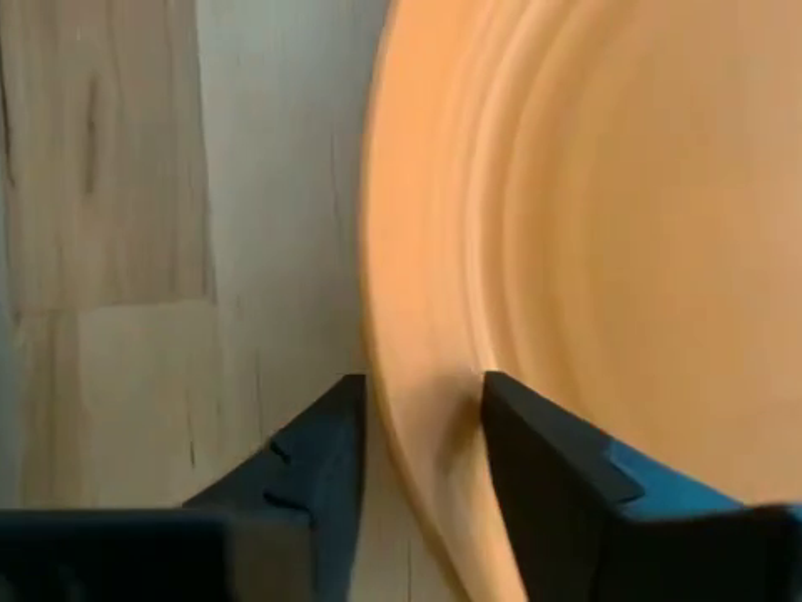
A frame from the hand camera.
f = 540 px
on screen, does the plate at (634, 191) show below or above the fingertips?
Above.
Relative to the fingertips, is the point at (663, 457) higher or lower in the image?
Lower.
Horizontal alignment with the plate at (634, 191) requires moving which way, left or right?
Right.
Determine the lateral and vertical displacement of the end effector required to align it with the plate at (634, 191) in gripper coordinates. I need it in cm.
4.5 cm to the right; 3.8 cm up.
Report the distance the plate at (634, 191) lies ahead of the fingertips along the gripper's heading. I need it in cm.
2.1 cm.
